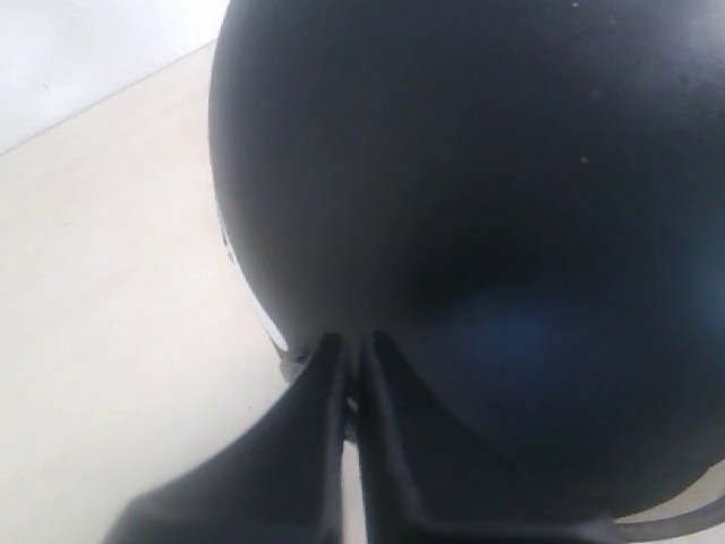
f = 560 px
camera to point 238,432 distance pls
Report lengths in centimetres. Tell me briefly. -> About 47.5 cm.
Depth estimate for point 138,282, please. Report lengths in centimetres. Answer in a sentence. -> Point 138,282 sits about 53.2 cm away.
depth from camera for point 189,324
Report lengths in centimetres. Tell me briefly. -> Close to 51.4 cm.
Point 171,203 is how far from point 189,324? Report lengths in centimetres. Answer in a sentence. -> That's roughly 13.2 cm.
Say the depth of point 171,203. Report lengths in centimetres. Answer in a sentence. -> Point 171,203 sits about 56.8 cm away.
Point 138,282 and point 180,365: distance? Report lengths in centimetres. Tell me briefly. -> About 9.4 cm, straight-line.
